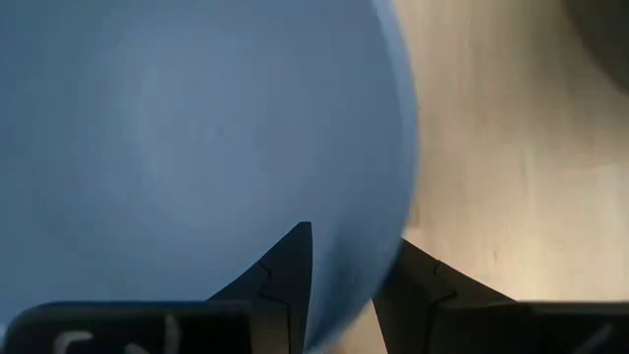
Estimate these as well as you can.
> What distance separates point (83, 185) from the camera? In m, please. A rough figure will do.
0.15
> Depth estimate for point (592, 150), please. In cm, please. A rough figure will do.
12
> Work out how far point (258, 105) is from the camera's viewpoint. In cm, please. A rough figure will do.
14
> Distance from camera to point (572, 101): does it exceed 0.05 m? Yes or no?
yes
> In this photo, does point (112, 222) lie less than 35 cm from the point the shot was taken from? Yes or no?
yes
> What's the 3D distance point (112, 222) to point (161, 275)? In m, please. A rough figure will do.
0.03
